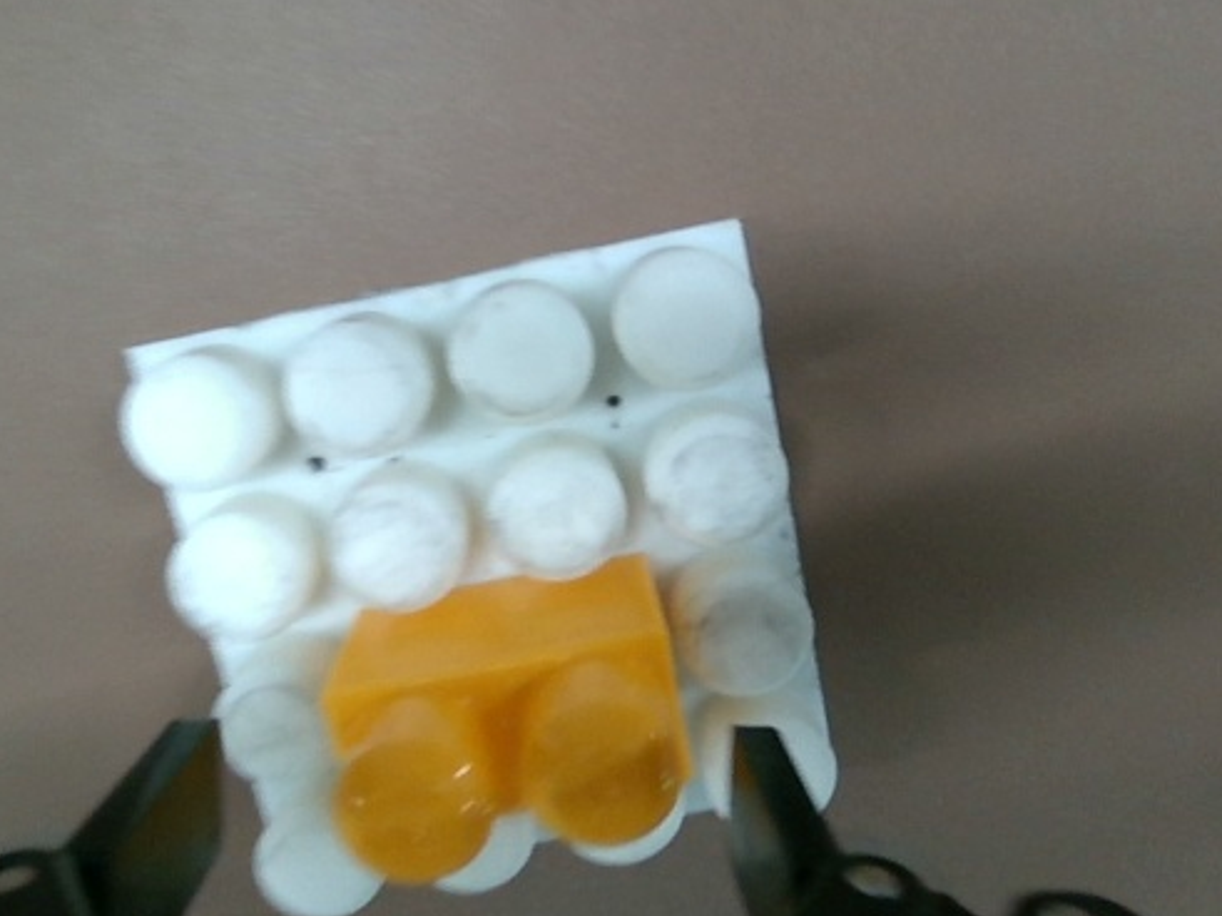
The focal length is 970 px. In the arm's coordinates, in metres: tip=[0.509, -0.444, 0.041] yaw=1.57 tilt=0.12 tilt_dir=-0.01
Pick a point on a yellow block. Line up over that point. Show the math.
Yellow block: at (516, 695)
Where the gripper would land: (477, 753)
Gap right in the image ≈ 0.007 m
Gap up in the image ≈ 0.008 m
Image right, in the arm's axes = (cos(yaw), sin(yaw)) = (cos(1.57), sin(1.57)) = (0.001, 1.000)
Image up, in the arm's axes = (-sin(yaw), cos(yaw)) = (-1.000, 0.001)
Move = gap right * image right + gap up * image up = 0.007 * (0.001, 1.000) + 0.008 * (-1.000, 0.001) = (-0.008, 0.007) m
Goal = tip + move = (0.509, -0.444) + (-0.008, 0.007) = (0.501, -0.437) m
Distance to move = sqrt((-0.008)^2 + 0.007^2) = 0.011 m
Lined up before moving (within 0.02 m)? 0.011 < 0.02, so yes
